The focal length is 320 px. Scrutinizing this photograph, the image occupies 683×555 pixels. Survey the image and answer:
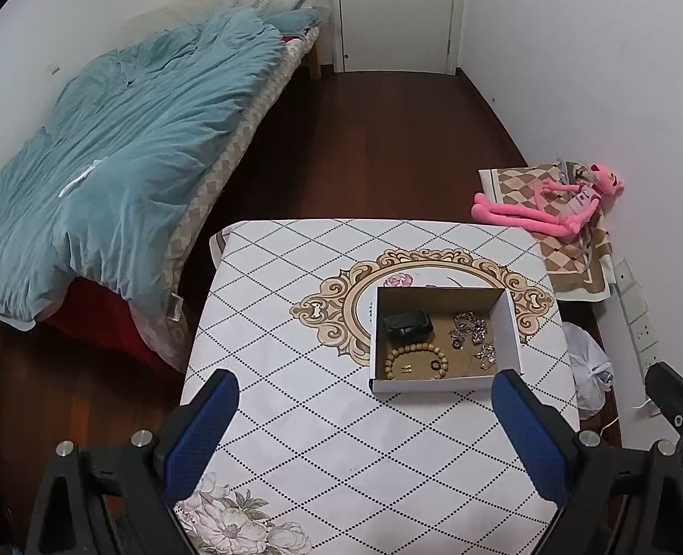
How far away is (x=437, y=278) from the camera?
47.6cm

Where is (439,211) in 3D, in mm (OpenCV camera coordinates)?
(379, -258, 1170)

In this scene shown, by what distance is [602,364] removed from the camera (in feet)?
1.939

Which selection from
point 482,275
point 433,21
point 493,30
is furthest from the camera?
point 433,21

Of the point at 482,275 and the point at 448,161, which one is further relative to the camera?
the point at 448,161

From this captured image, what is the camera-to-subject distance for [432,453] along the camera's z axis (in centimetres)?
33.5

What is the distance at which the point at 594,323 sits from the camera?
30.00 inches

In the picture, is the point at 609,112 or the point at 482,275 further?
the point at 609,112

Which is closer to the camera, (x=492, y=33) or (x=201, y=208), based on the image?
(x=201, y=208)

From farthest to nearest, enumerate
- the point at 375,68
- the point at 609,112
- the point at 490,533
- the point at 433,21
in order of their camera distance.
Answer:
1. the point at 375,68
2. the point at 433,21
3. the point at 609,112
4. the point at 490,533

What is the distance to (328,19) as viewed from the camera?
1.679 metres

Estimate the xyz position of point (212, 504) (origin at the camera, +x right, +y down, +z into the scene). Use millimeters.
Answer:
(-174, 291, 307)

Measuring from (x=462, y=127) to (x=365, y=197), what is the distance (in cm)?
81.8

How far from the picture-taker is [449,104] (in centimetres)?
169.2

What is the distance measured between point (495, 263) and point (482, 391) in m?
0.221

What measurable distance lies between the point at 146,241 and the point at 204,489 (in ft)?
1.296

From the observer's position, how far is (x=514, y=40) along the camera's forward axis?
3.418 feet

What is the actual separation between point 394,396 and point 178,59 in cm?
178.2

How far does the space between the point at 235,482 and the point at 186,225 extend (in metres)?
0.503

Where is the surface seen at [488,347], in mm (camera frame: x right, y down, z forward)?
(205, 99, 402)

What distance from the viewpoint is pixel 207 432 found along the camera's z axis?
0.281ft

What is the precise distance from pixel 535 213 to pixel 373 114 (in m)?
1.172

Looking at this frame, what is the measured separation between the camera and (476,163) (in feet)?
4.366
